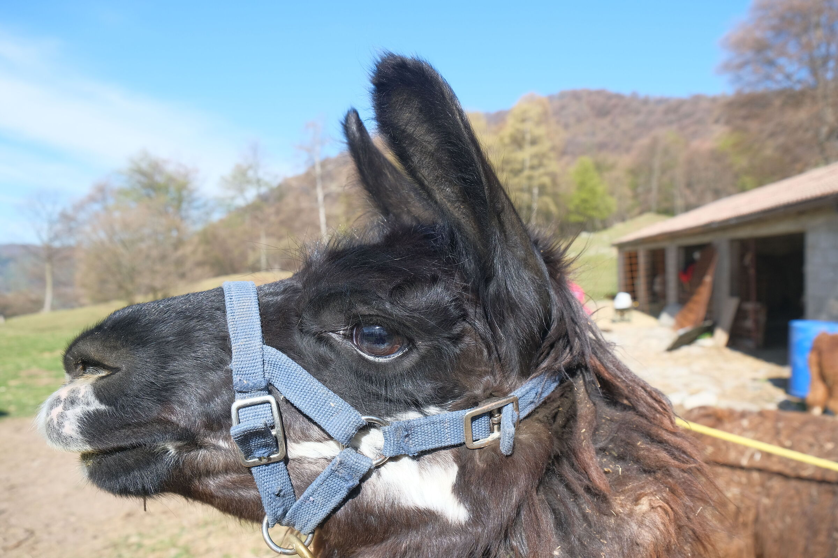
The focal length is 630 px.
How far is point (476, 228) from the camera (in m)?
0.402
